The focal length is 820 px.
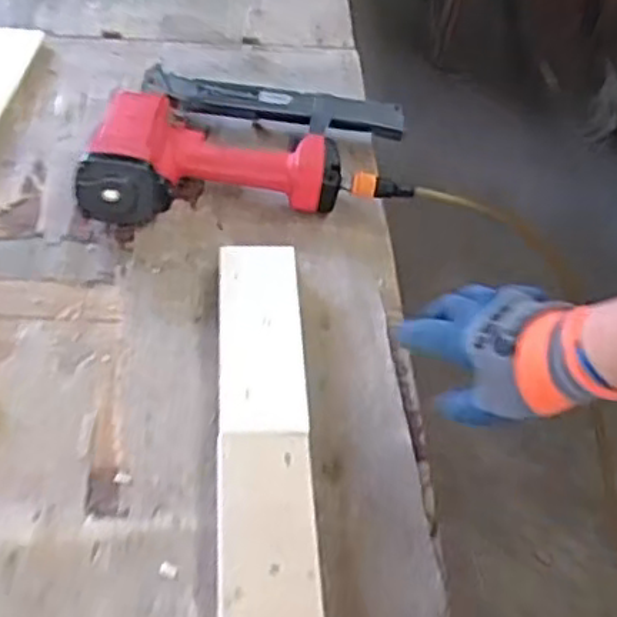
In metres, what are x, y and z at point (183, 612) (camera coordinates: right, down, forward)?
(-0.089, 0.212, 0.598)

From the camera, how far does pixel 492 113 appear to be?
2.112m

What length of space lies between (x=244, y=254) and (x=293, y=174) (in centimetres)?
12.3

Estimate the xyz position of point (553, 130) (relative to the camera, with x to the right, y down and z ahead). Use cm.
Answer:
(59.5, -43.4, 198.9)

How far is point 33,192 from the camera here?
2.780 ft

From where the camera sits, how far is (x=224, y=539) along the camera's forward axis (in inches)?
23.86

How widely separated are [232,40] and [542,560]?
0.915 meters

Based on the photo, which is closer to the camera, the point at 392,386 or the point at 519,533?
the point at 392,386

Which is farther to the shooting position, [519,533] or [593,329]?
[519,533]

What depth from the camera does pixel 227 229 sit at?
836 mm

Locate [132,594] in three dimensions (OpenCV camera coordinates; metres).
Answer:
(-0.126, 0.202, 0.600)

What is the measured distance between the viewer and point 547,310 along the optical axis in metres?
0.577

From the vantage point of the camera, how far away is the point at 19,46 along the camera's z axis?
991mm

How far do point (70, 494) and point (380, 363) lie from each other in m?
0.288

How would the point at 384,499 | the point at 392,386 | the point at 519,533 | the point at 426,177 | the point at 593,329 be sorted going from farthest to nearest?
the point at 426,177
the point at 519,533
the point at 392,386
the point at 384,499
the point at 593,329

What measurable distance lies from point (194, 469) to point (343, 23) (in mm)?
699

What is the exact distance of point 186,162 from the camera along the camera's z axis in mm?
823

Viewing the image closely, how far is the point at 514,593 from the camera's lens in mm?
1288

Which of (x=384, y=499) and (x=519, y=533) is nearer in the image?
(x=384, y=499)

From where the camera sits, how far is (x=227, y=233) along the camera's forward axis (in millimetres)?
828

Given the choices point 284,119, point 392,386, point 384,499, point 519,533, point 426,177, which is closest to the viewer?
point 384,499

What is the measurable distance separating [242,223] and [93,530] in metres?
0.347

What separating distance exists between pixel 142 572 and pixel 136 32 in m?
0.723
